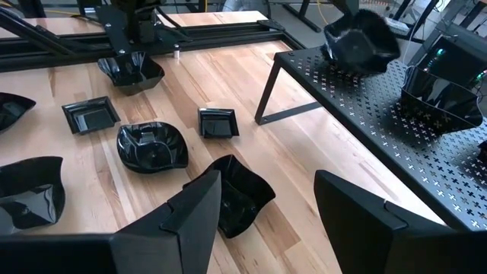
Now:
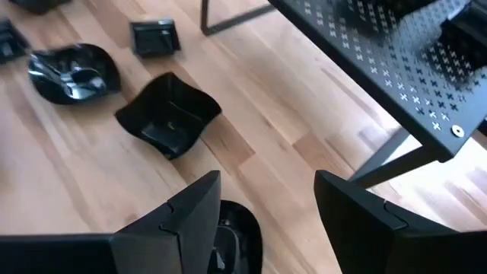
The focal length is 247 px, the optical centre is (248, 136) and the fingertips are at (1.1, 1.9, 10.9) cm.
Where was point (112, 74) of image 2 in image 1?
[181, 150]
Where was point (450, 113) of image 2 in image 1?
out of view
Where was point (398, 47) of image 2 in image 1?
[442, 160]
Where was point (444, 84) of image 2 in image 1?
out of view
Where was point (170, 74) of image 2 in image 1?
[231, 156]
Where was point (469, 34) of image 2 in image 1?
out of view
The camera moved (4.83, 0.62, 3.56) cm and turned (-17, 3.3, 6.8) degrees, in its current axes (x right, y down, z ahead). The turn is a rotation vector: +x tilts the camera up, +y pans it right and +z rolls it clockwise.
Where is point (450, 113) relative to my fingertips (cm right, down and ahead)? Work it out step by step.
Same point in image 1: out of view, so can't triangulate
Depth by eye ≈ 19.5 cm
Right of the camera ≈ 16.1 cm
Down from the camera ≈ -1.8 cm
Offset = (right, down, depth) - fingertips = (16.1, -1.8, 19.5) - (1.1, 1.9, 10.9) = (15.0, -3.7, 8.6) cm
Between the fingers? no
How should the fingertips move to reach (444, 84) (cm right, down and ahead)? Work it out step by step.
Same point in image 1: out of view, so can't triangulate
Depth by eye ≈ 21.0 cm
Right of the camera ≈ 16.8 cm
Down from the camera ≈ -4.5 cm
Offset = (right, down, depth) - fingertips = (16.8, -4.5, 21.0) - (1.1, 1.9, 10.9) = (15.7, -6.4, 10.1) cm
Between the fingers? no
